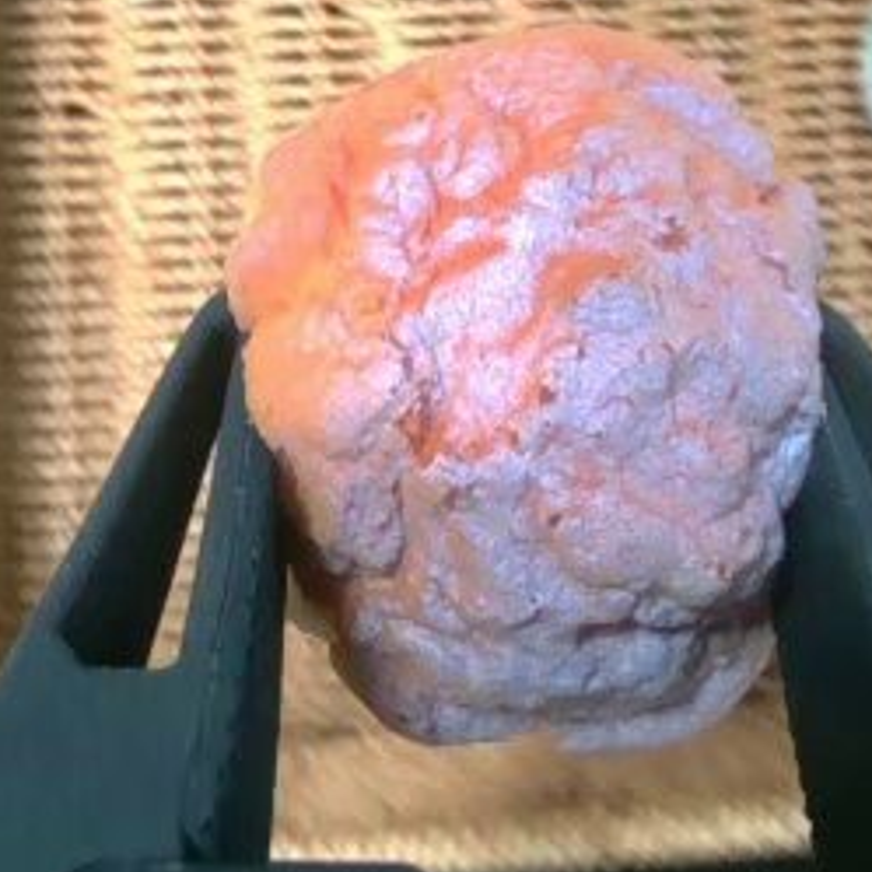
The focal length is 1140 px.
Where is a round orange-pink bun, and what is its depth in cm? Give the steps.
Position in the image: (527, 260)
Edges: (275, 444), (813, 348)
Apparent size = sqrt((813 - 275)**2 + (444 - 348)**2) = 546 px
True size ~ 4.3 cm
Depth = focal length * true size / apparent size = 1140 * 4.3 / 546 = 9.0 cm
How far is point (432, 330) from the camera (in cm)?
8.5
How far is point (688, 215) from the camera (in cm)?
9.0
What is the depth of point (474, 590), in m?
0.09
